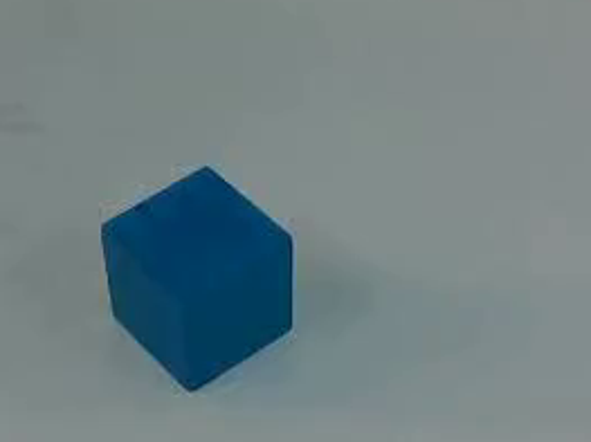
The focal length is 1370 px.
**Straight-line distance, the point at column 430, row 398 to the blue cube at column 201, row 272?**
~3.8 inches

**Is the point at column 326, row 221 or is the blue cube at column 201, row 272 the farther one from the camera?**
the point at column 326, row 221

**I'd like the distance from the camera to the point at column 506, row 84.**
~24.5 inches

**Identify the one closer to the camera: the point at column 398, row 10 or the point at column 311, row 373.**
the point at column 311, row 373

